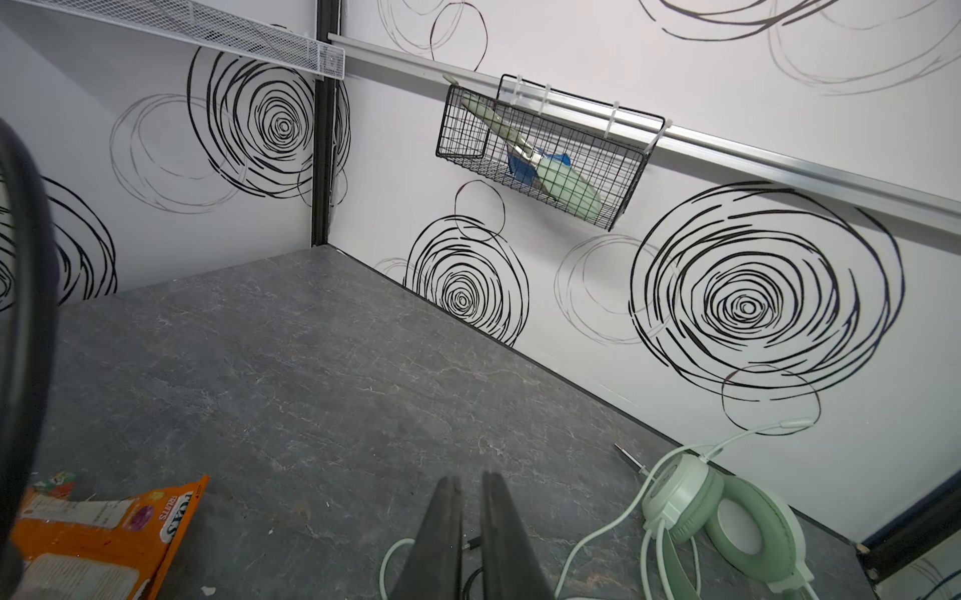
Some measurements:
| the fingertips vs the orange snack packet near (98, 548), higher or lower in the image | higher |
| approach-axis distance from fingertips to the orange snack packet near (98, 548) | 8 centimetres |
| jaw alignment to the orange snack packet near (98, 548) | left by 27 centimetres, then down by 18 centimetres |
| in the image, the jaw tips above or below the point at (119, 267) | below |
